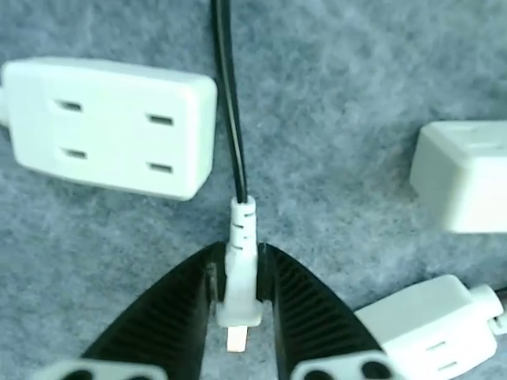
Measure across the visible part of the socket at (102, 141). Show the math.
Real size ≈ 3.3 cm
Edges: (96, 185), (114, 62)
Size in the image = sqrt((114 - 96)^2 + (185 - 62)^2) = 124 px
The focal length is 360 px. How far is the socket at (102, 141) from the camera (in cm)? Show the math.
Depth = focal length * real size / size in the image = 360 * 3.3 / 124 = 9.6 cm
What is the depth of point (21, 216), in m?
0.122
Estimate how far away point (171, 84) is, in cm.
8.4
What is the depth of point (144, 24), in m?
0.098
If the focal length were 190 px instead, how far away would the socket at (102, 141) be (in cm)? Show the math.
Depth = focal length * real size / size in the image = 190 * 3.3 / 124 = 5.1 cm
